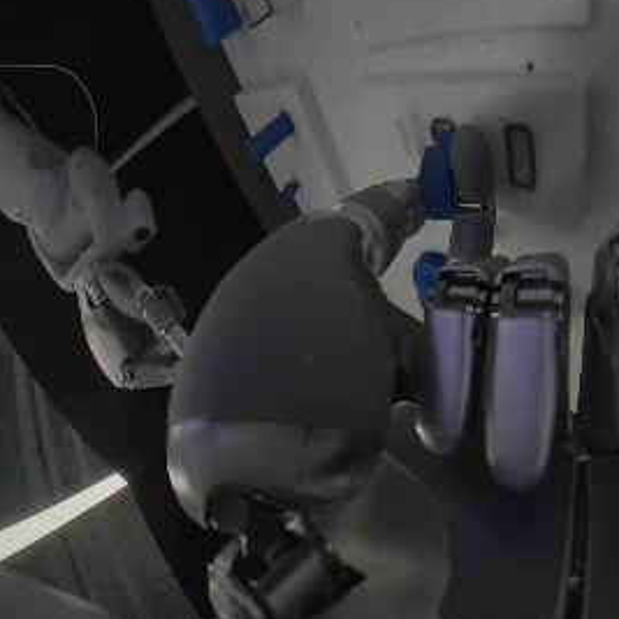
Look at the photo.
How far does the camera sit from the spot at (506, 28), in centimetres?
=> 7.2cm or so.
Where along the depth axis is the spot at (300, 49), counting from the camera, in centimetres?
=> Somewhere near 18.4cm.
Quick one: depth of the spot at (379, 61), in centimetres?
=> 13.4cm.
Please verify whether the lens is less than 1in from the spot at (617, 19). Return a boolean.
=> False
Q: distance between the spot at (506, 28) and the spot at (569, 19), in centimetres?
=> The distance is about 2.7cm.
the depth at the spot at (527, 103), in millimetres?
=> The camera is 77mm from the spot at (527, 103).
